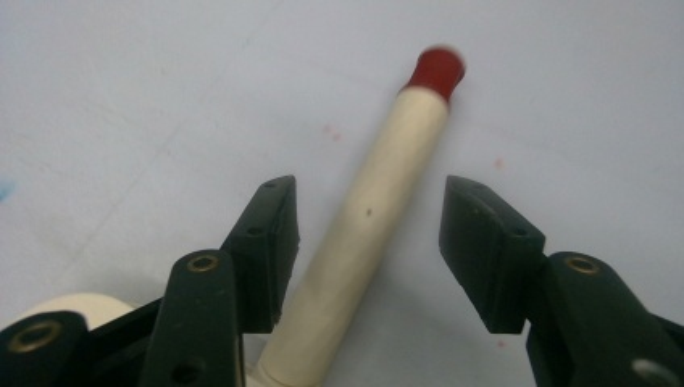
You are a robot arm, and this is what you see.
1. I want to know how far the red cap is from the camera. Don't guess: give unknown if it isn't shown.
14.5 cm
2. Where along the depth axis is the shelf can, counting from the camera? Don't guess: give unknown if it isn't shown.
unknown
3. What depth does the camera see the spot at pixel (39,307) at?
11.8 cm
